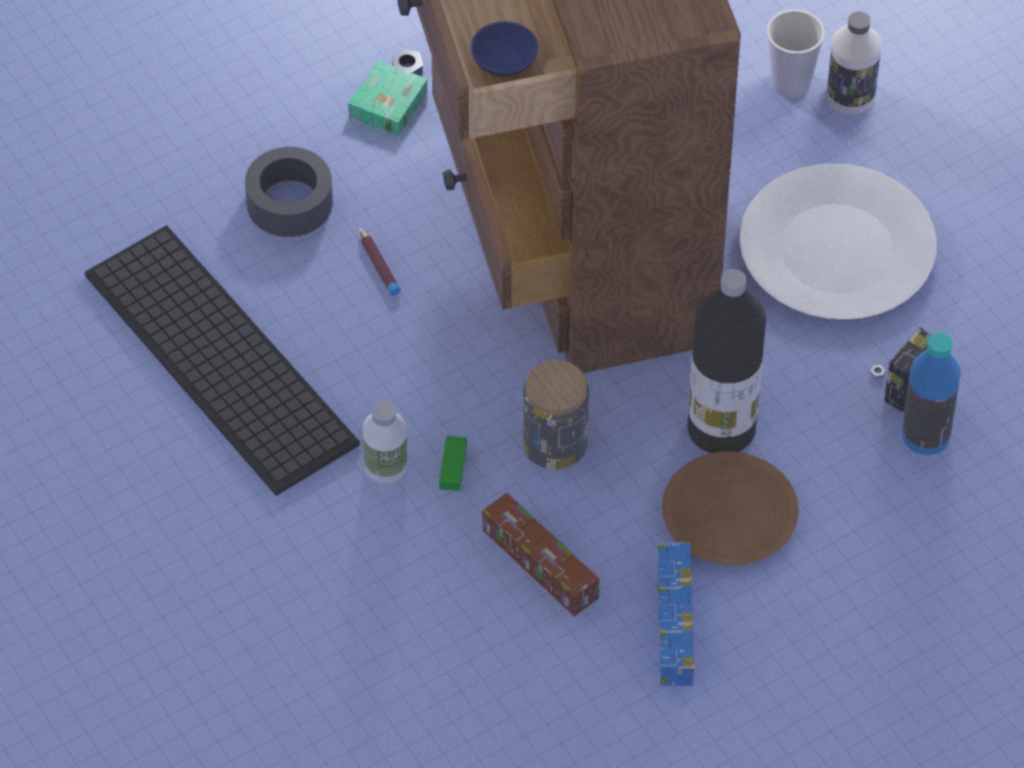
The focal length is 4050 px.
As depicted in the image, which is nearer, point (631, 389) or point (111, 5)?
point (631, 389)

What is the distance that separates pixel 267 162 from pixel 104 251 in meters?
0.24

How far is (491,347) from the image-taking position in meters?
5.23

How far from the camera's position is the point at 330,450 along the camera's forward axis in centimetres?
511.5

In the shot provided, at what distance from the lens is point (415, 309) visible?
526.3 cm

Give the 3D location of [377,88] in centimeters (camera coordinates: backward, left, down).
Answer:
(-544.4, 18.1, -39.7)

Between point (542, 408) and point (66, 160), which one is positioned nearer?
point (542, 408)

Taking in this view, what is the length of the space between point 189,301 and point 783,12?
89.1 cm

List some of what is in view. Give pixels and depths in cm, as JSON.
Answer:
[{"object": "jar", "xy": [555, 415], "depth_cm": 502.2}, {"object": "cup", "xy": [793, 51], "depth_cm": 538.3}]

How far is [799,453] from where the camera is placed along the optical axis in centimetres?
513.3

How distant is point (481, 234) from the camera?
16.833 ft

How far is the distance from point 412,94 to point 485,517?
0.70 m

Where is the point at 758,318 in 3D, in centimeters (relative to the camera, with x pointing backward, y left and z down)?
(-494.7, -30.1, -8.0)

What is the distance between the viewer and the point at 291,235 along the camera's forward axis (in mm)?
5329

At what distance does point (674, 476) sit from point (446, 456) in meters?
0.29

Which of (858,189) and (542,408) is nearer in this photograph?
(542,408)

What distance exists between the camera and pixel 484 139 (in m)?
5.25

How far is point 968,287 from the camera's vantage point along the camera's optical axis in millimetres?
5289
